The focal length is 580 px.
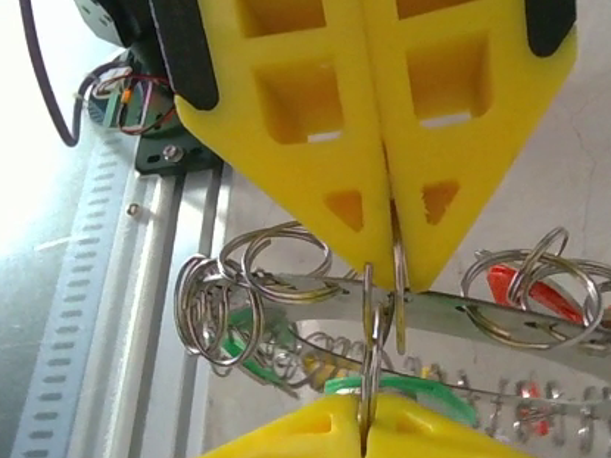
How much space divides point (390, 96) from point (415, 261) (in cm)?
2.2

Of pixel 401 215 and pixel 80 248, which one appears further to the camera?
pixel 80 248

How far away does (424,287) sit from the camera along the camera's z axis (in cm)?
8.0

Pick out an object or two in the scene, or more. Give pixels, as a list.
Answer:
- green tag [412, 389]
- curved grey metal band [538, 324]
- red tag [555, 292]

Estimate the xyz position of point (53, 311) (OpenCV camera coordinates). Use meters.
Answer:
(-0.172, 0.056, 0.413)

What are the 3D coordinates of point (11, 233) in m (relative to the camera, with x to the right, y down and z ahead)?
(-0.226, 0.003, 0.463)

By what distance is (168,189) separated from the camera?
42.8 centimetres

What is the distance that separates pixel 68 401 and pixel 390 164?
0.36 m

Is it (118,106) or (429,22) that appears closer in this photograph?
(429,22)

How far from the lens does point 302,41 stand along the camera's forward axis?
0.07m

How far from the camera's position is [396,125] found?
0.234ft

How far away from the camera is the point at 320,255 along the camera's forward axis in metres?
0.36

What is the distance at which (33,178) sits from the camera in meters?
0.48

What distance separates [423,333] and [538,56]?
0.26 m

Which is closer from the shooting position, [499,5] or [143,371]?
[499,5]

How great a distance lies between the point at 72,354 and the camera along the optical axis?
15.40 inches

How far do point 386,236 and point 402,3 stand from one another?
0.03 meters

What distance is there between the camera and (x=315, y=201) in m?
0.08
